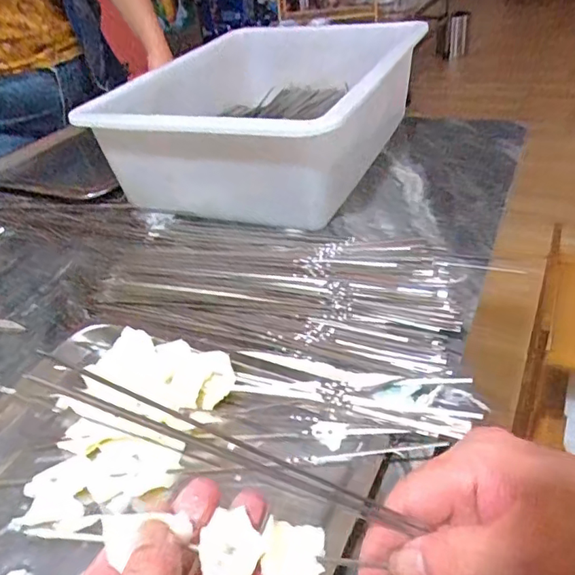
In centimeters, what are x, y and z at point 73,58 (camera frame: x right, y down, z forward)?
(-35.4, -37.9, 89.2)

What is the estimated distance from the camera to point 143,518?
25.0 cm

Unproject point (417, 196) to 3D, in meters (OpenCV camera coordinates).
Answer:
(0.152, -0.106, 0.629)

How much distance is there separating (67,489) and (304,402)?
0.164m

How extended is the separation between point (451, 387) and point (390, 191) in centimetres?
32.5

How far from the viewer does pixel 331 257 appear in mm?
510

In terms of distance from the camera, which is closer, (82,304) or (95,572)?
(95,572)

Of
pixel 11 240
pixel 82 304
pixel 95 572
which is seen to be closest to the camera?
pixel 95 572

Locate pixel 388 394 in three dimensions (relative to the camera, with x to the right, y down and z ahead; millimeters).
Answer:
(70, 74, 373)

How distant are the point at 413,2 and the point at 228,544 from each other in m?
2.807

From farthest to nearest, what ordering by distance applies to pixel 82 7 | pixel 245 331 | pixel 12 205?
1. pixel 82 7
2. pixel 12 205
3. pixel 245 331

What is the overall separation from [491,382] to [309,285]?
977 mm

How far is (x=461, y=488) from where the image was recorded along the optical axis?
10.04 inches

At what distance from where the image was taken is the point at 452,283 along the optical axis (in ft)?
1.558

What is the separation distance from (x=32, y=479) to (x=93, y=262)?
0.276m

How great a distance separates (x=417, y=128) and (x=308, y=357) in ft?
1.606

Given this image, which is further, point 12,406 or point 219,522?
point 12,406

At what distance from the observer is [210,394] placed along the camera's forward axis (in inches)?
15.15

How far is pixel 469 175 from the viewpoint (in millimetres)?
679

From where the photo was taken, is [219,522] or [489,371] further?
[489,371]

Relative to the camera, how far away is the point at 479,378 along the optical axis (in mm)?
1315

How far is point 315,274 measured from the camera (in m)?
0.492

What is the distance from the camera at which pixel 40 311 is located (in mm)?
523
